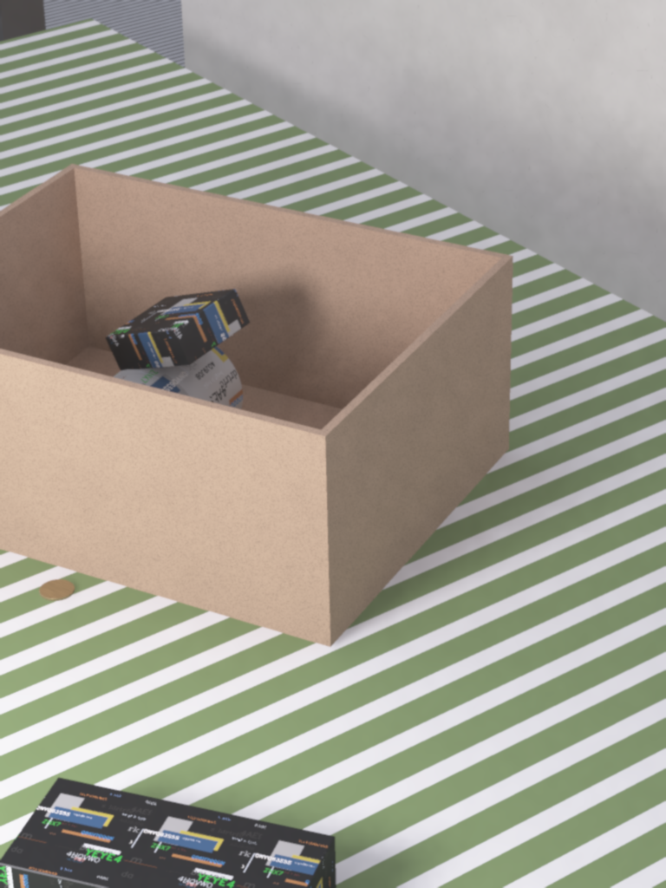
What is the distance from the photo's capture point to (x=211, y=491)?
1579 mm

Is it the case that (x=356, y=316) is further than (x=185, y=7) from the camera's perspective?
No

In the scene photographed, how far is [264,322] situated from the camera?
1870mm

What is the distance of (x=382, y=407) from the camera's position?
1579 millimetres

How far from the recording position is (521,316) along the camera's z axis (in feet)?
6.611

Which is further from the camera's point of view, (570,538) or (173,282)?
(173,282)

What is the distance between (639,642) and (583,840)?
21.6cm

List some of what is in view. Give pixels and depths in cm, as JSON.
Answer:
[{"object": "coin", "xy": [56, 590], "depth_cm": 165.7}]

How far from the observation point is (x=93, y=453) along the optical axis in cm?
161.6

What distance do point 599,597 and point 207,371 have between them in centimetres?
36.0

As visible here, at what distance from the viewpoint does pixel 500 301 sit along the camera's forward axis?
1731mm

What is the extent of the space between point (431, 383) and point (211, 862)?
444 millimetres

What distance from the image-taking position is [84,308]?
195.5 cm

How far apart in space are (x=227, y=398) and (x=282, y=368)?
0.355 feet

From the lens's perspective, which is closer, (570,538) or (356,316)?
(570,538)

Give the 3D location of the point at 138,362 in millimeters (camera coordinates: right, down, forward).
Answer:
(-149, -62, 1750)

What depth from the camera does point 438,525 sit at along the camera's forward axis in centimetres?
172.2

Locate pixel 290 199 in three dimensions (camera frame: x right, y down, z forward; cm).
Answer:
(-4.1, -23.8, 223.5)
